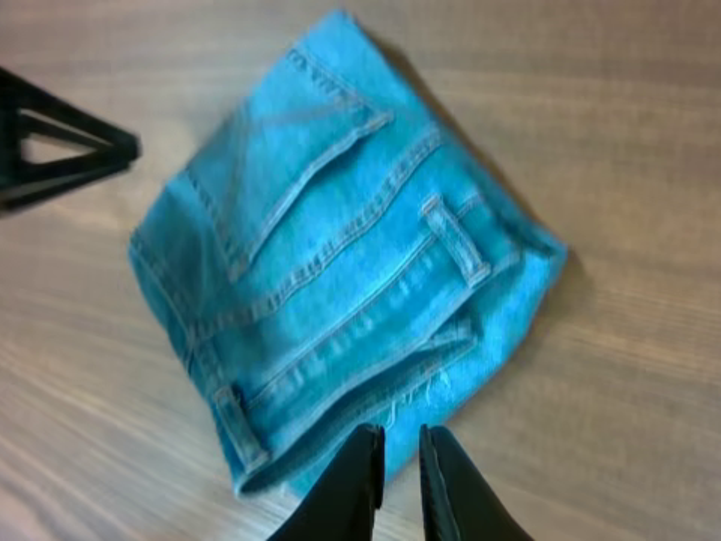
Depth comparison between the point at 6,220 and the point at 478,271: which is farther? Answer in a sentence.
Answer:
When the point at 6,220 and the point at 478,271 are compared by camera distance, the farther is the point at 6,220.
Looking at this photo, what's the depth of the point at 138,340? Answer in a sentence.
Answer:
The range from the camera to the point at 138,340 is 0.396 m.
Is the point at 661,250 located more distant from the camera compared to the point at 337,221? Reply YES or NO.
Answer:
NO
